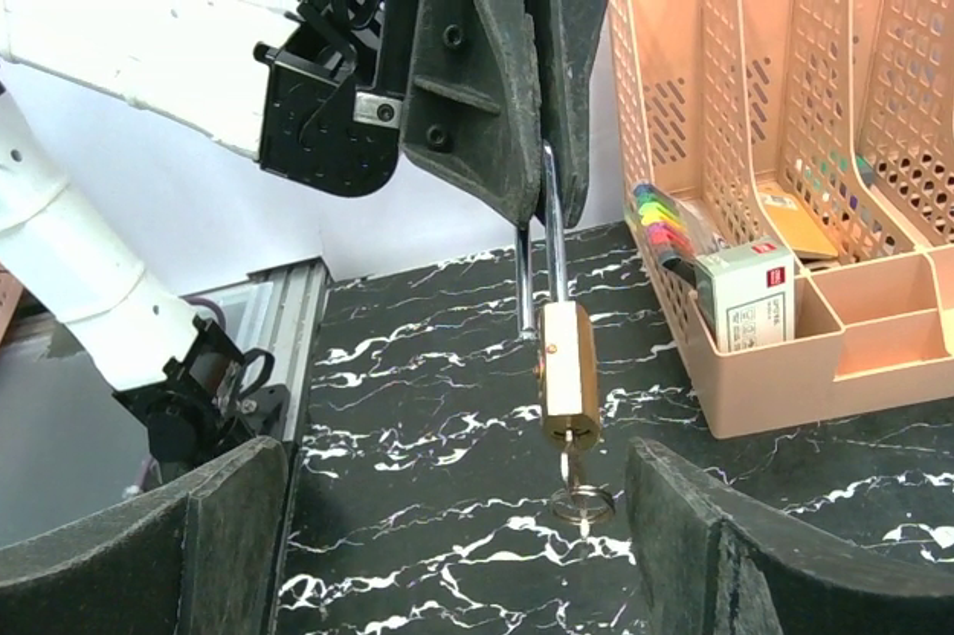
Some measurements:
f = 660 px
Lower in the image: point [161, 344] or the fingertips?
In the image, the fingertips appear lower than point [161, 344].

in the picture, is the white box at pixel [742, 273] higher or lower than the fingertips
The white box at pixel [742, 273] is higher in the picture.

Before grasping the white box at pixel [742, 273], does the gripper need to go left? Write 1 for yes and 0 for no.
0

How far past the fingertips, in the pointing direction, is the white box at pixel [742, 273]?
I'd say 23.7cm.

